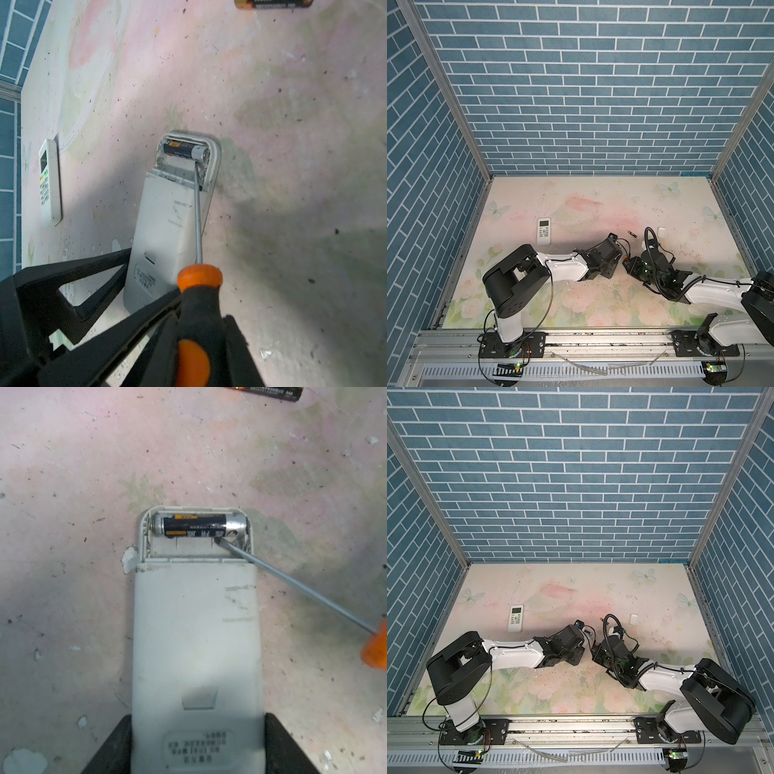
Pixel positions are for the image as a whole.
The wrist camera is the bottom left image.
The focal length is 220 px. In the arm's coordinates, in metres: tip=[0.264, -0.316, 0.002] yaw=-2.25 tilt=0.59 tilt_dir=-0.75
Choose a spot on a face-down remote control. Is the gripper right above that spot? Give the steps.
Face-down remote control: at (194, 628)
Where the gripper would land: (195, 724)
Error right in the picture ≈ -0.001 m
Error up in the picture ≈ 0.039 m
Picture right, in the arm's axes = (cos(yaw), sin(yaw)) = (cos(-2.25), sin(-2.25)) = (-0.628, -0.778)
Picture up, in the arm's axes = (-sin(yaw), cos(yaw)) = (0.778, -0.628)
Move = error right × picture right + error up × picture up = -0.001 × (-0.628, -0.778) + 0.039 × (0.778, -0.628) = (0.031, -0.024) m
Target = tip + move = (0.264, -0.316) + (0.031, -0.024) = (0.295, -0.340) m
Length of the move = √(0.031² + (-0.024)²) = 0.039 m
Lined up (within 0.02 m)? 0.039 ≥ 0.02, so no
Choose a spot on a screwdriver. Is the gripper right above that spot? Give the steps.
Screwdriver: at (304, 591)
Where the gripper would land: (195, 724)
Error right in the picture ≈ 0.052 m
Error up in the picture ≈ 0.055 m
Picture right, in the arm's axes = (cos(yaw), sin(yaw)) = (cos(-2.25), sin(-2.25)) = (-0.628, -0.778)
Picture up, in the arm's axes = (-sin(yaw), cos(yaw)) = (0.778, -0.628)
Move = error right × picture right + error up × picture up = 0.052 × (-0.628, -0.778) + 0.055 × (0.778, -0.628) = (0.010, -0.075) m
Target = tip + move = (0.264, -0.316) + (0.010, -0.075) = (0.274, -0.391) m
Length of the move = √(0.010² + (-0.075)²) = 0.076 m
Lined up (within 0.02 m)? 0.076 ≥ 0.02, so no
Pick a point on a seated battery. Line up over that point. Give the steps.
Seated battery: at (197, 525)
Where the gripper would land: (195, 724)
Error right in the picture ≈ 0.001 m
Error up in the picture ≈ 0.079 m
Picture right, in the arm's axes = (cos(yaw), sin(yaw)) = (cos(-2.25), sin(-2.25)) = (-0.628, -0.778)
Picture up, in the arm's axes = (-sin(yaw), cos(yaw)) = (0.778, -0.628)
Move = error right × picture right + error up × picture up = 0.001 × (-0.628, -0.778) + 0.079 × (0.778, -0.628) = (0.061, -0.050) m
Target = tip + move = (0.264, -0.316) + (0.061, -0.050) = (0.325, -0.366) m
Length of the move = √(0.061² + (-0.050)²) = 0.079 m
Lined up before moving (within 0.02 m)? 0.079 ≥ 0.02, so no
